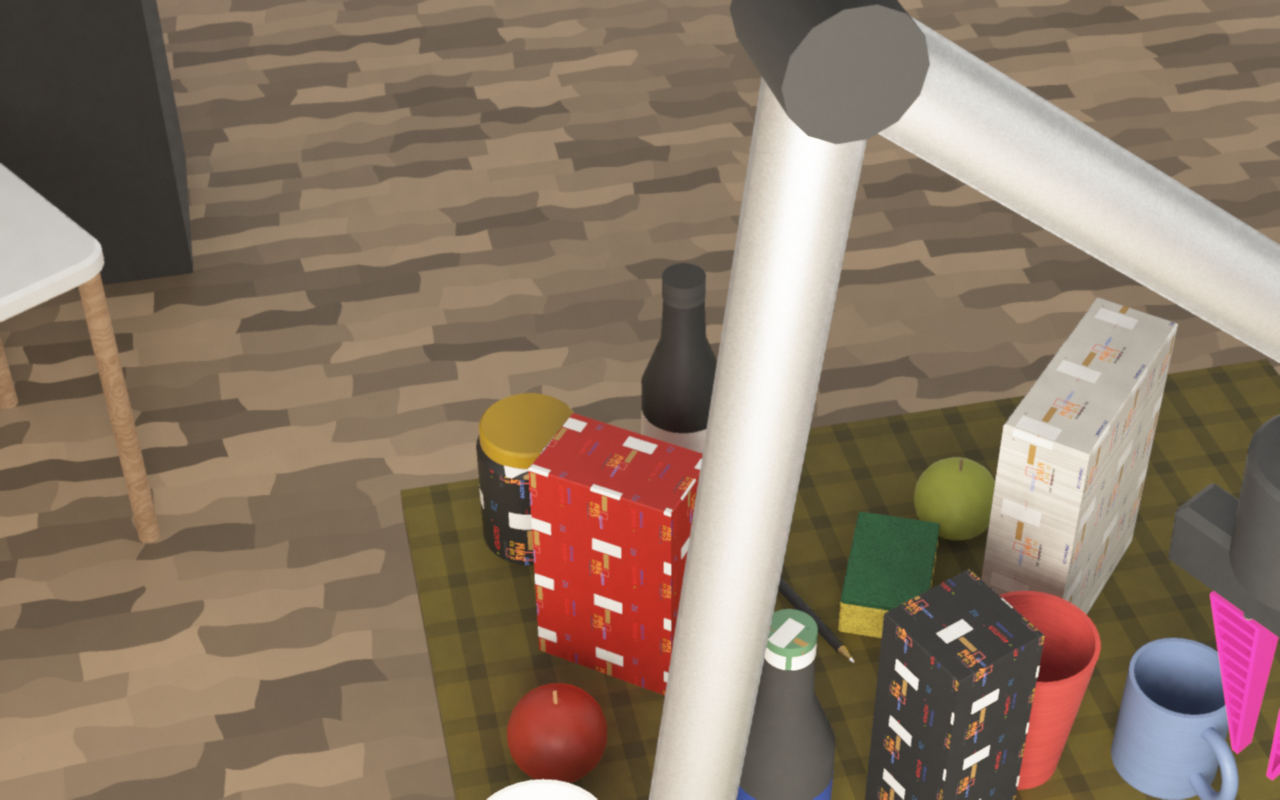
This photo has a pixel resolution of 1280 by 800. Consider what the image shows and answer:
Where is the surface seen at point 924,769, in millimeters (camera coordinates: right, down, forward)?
(172, 224, 1169)

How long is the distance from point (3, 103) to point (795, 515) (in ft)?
5.722

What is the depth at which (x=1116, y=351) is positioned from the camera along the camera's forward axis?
1.290m

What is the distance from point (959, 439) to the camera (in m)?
1.536

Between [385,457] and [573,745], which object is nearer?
[573,745]

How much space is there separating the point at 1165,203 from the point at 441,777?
1642mm

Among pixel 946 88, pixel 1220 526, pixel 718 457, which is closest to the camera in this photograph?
pixel 946 88

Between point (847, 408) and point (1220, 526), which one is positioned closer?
point (1220, 526)

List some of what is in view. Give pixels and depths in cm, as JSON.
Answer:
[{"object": "bottle", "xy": [788, 720], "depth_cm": 108.6}, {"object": "mug", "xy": [1168, 738], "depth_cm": 122.4}]

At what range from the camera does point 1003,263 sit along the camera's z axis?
3.032 meters

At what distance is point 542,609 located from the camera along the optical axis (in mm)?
1335

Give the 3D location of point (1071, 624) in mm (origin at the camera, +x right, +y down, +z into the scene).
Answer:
(277, 144, 1240)

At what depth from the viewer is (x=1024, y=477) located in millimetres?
1249

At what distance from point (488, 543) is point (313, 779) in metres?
0.927

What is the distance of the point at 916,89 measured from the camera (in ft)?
2.256

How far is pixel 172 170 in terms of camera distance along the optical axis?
2905 mm

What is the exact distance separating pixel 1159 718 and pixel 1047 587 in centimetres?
11.9

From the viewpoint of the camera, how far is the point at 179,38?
3.606 metres
